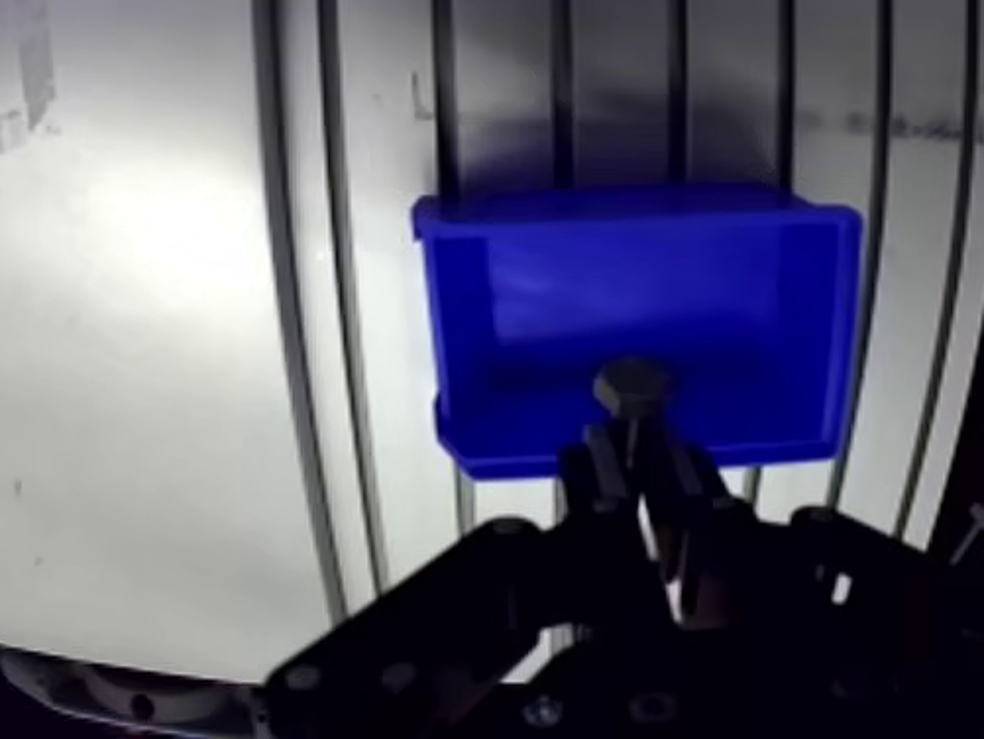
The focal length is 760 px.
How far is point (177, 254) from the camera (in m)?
0.323
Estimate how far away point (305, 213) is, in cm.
32.9
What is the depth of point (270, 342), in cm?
34.0
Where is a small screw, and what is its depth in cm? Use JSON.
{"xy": [545, 708], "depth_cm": 9.0}
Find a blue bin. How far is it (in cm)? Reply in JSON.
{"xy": [696, 278], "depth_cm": 33.3}
